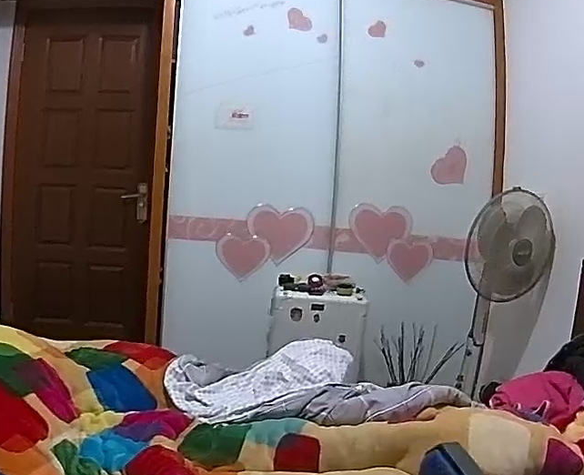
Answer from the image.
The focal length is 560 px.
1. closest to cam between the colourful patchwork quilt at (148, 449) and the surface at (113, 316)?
colourful patchwork quilt at (148, 449)
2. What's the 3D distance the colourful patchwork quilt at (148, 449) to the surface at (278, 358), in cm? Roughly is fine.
48
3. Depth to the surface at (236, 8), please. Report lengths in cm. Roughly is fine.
232
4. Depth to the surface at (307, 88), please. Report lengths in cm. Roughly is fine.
238
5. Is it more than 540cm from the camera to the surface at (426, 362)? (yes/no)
No
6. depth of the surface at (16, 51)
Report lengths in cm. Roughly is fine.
273
